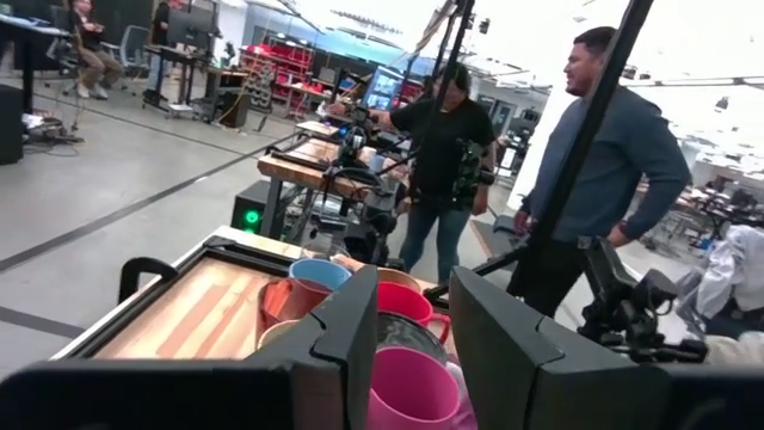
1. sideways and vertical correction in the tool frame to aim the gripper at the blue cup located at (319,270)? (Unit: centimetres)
It's 9.2 centimetres to the left and 16.9 centimetres down.
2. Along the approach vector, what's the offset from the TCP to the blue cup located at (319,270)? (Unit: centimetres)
About 33.2 centimetres along the axis.
